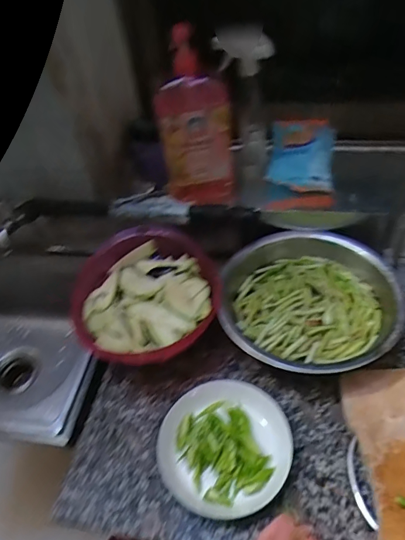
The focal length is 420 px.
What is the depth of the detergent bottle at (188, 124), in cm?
67.0
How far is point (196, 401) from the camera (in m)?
0.535
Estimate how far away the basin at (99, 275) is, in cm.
68.8
